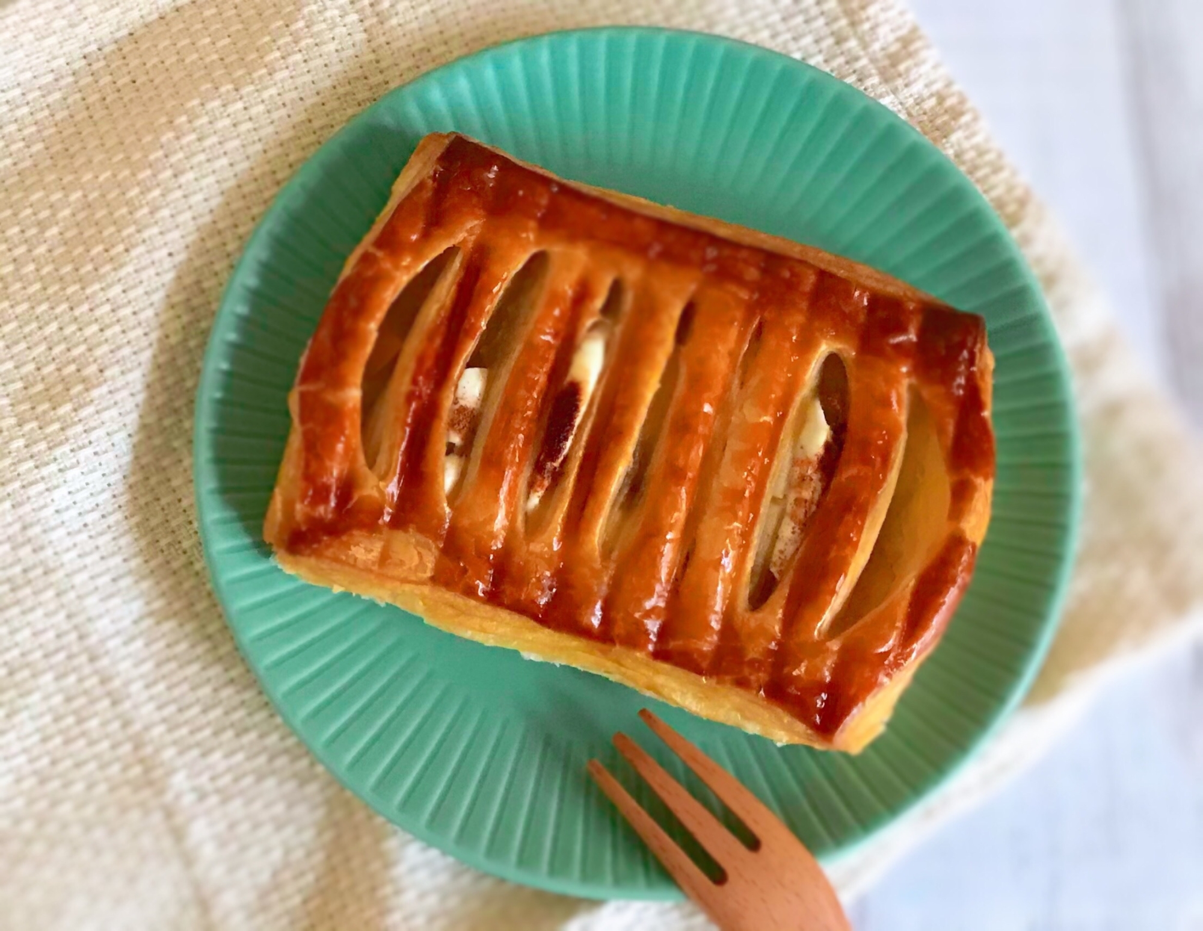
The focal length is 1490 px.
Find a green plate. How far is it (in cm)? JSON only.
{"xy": [550, 721], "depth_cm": 28.8}
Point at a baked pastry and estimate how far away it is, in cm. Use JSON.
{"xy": [642, 448], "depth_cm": 27.1}
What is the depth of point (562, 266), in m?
0.264
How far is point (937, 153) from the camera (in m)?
0.284
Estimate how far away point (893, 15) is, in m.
0.288
